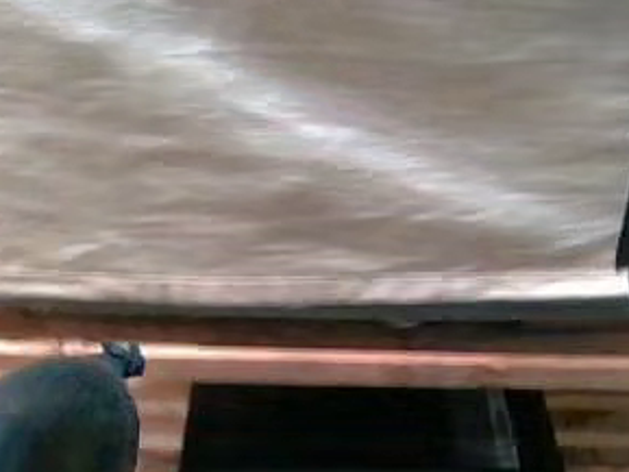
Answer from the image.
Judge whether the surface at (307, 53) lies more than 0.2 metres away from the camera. yes
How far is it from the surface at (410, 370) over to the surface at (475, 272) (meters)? Measured point to point, the surface at (410, 370) and the surface at (475, 272) are 0.058 metres apart.
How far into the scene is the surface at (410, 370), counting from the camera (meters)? In camera coordinates, the surface at (410, 370) has a depth of 0.418 metres.
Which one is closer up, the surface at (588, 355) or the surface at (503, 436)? Of the surface at (588, 355) and the surface at (503, 436), the one in front from the camera's view is the surface at (588, 355).
